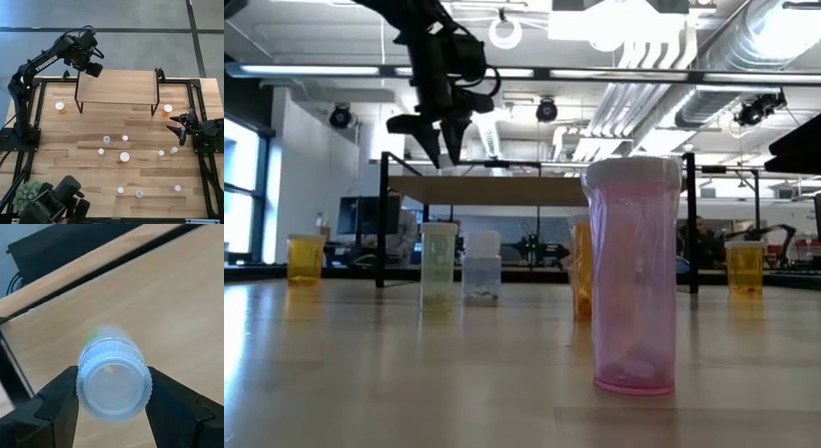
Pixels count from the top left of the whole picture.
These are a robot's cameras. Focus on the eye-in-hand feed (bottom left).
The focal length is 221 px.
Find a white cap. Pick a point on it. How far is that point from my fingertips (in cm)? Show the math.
Where the fingertips would meet: pixel (115, 377), depth ≈ 11.0 cm
White cap: pixel (112, 384), depth ≈ 9.2 cm
Ahead = object depth − fingertip depth = 9.2 − 11.0 = -1.8 cm
Right of the fingertips ≈ -0.2 cm
Down from the fingertips ≈ 0.0 cm
Straight-line distance = √(ahead² + right² + down²) = √((-1.8)² + (-0.2)² + 0.0²) = 1.8 cm
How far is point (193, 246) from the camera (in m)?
0.150
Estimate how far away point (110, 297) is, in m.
0.150
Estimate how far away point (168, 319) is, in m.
0.154
